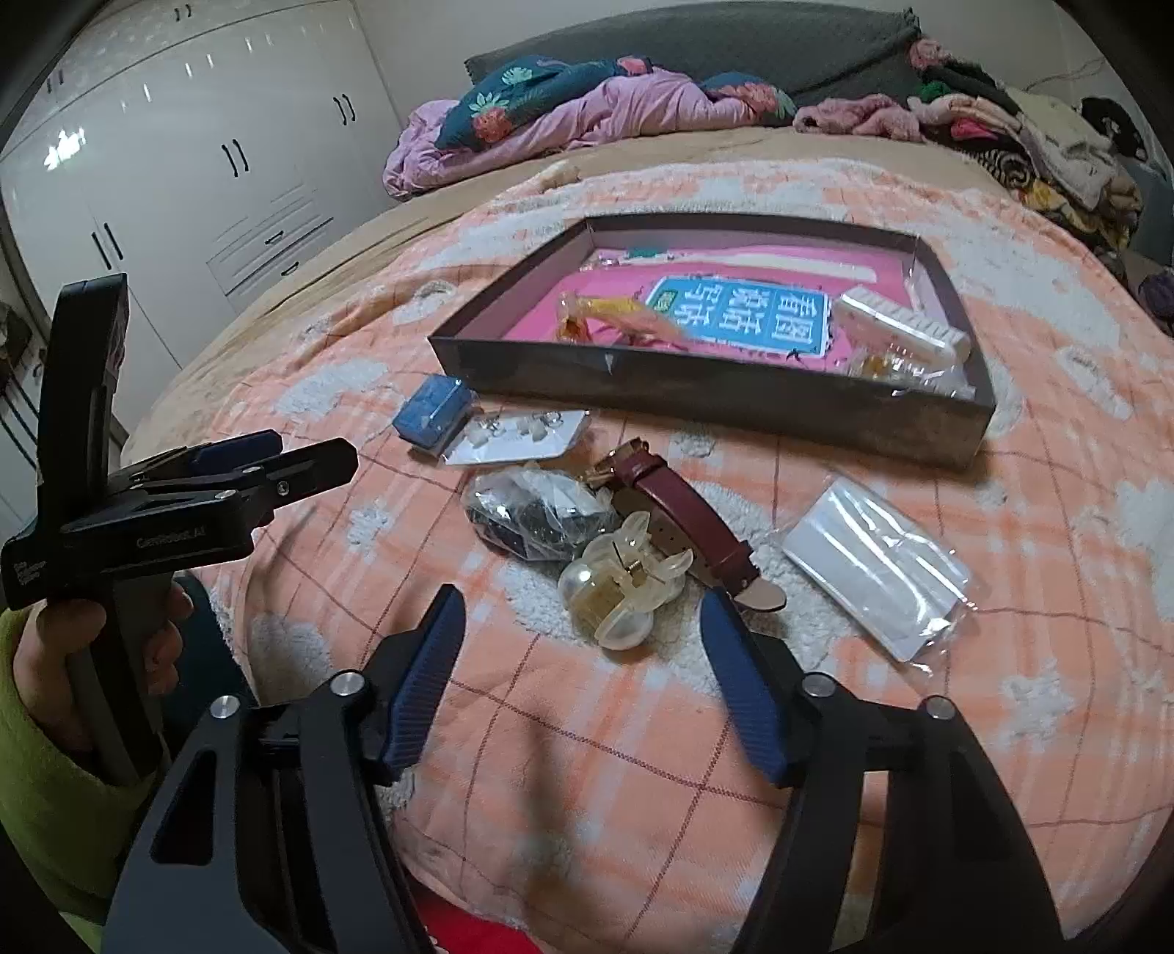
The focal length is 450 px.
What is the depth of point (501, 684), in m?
0.156
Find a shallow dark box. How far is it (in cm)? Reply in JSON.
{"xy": [829, 409], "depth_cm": 16.8}
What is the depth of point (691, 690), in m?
0.139
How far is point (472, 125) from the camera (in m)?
1.130
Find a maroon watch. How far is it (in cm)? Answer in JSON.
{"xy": [642, 481], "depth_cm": 16.7}
